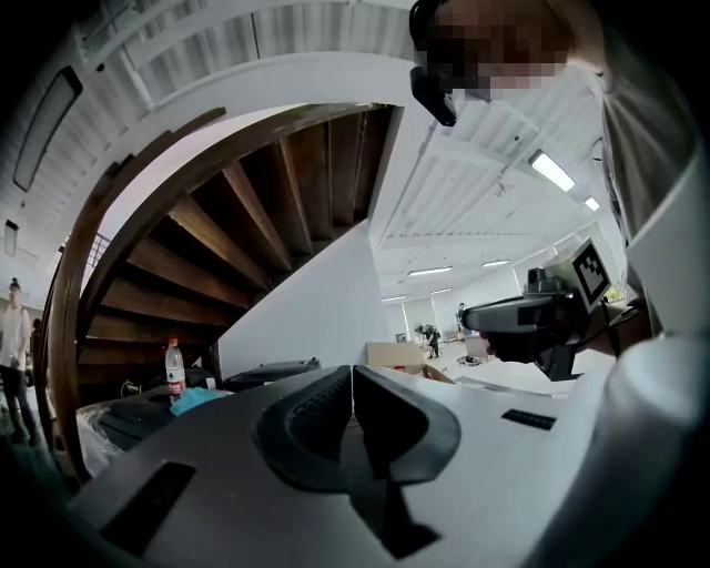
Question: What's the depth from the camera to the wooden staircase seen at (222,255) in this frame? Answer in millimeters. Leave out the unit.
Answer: 811

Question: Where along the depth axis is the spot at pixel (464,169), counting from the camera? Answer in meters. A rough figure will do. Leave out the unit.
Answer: 1.36

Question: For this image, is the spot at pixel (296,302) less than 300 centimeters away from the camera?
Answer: yep

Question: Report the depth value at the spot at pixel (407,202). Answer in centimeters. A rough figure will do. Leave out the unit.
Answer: 184

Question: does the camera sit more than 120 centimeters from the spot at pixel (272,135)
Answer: nope

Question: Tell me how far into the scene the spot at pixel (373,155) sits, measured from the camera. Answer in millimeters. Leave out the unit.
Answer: 1151

